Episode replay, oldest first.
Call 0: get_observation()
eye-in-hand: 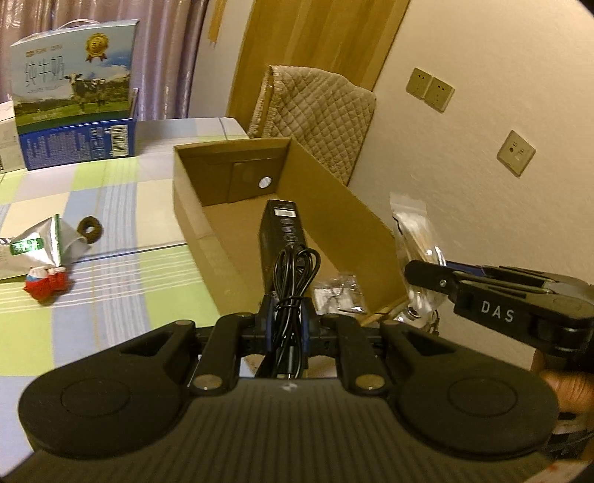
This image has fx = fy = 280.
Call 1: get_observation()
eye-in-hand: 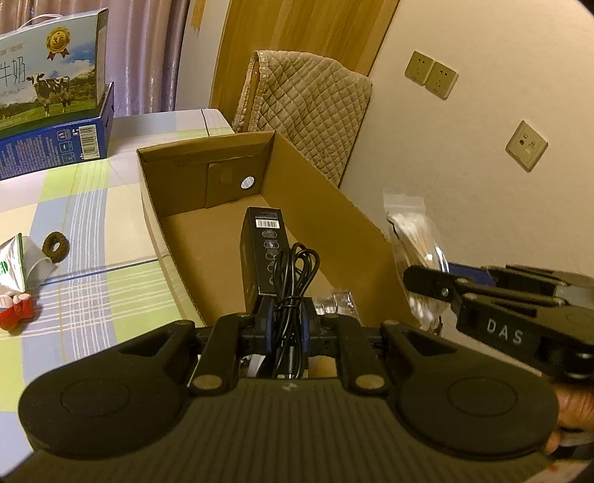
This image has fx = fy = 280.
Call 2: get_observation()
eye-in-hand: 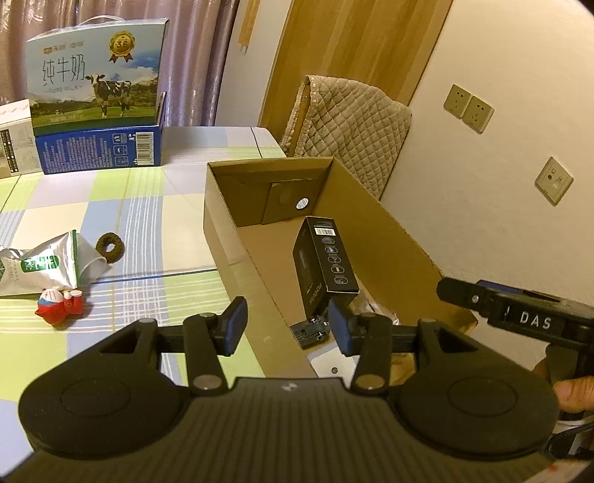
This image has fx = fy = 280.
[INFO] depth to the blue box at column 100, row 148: 17.0 inches
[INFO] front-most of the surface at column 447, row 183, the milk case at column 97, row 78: The milk case at column 97, row 78
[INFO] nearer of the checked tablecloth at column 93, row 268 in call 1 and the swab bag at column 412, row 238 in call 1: The swab bag
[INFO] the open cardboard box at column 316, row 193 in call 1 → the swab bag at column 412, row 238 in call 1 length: 8.4 inches
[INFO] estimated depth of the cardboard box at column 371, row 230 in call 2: 15.8 inches
